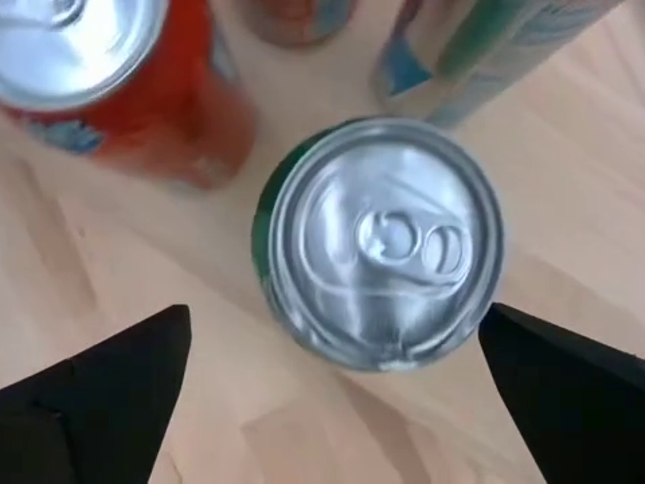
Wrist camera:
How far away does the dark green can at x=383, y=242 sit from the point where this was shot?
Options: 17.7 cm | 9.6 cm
9.6 cm

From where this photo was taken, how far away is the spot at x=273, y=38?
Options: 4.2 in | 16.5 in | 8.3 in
8.3 in

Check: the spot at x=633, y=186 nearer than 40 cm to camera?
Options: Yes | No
Yes

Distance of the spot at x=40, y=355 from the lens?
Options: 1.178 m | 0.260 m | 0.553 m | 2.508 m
0.260 m

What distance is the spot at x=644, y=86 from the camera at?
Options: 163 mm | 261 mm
261 mm

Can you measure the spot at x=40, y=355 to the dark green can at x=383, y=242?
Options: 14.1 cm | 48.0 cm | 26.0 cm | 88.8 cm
26.0 cm

